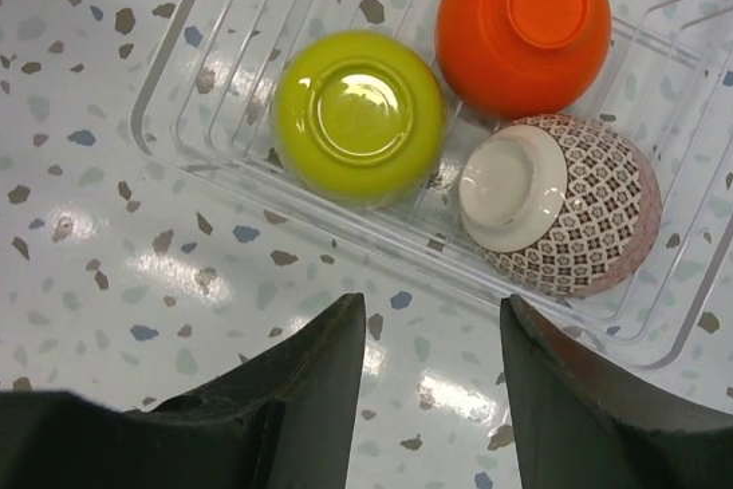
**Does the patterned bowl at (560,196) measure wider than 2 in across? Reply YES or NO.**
YES

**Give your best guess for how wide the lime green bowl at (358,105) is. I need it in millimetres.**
around 96 mm

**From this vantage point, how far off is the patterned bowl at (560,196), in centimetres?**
around 27.9 cm

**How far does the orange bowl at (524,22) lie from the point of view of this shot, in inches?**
around 11.4 in

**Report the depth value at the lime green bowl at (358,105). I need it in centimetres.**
around 29.1 cm

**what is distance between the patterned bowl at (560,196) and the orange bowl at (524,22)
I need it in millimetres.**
around 100 mm

